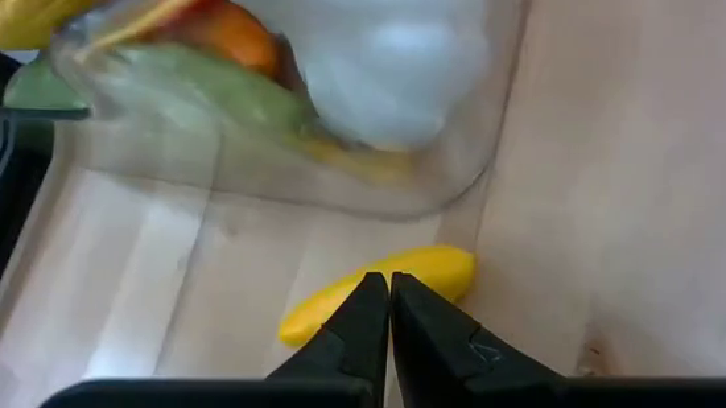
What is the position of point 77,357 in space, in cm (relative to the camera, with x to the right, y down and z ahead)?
(-12.7, 6.8, 18.3)

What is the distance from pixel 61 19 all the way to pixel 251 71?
87 mm

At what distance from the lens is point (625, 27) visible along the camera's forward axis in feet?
0.414

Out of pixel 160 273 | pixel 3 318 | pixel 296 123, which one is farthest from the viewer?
pixel 3 318

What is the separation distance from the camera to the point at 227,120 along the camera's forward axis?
0.454 feet

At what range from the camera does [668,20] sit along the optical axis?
0.399ft

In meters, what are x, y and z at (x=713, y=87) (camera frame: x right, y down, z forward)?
(0.090, -0.030, 0.112)

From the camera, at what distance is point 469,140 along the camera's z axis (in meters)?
0.134

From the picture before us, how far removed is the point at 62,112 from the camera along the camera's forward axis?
16.4 centimetres

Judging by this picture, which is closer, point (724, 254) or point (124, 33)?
point (724, 254)

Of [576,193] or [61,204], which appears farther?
[61,204]

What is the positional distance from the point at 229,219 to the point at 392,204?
0.069 meters

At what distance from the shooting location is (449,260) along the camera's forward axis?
119 millimetres

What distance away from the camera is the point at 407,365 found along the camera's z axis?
0.084 m

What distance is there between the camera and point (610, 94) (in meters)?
0.122

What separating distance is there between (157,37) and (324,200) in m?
0.083

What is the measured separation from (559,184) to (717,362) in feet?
0.176
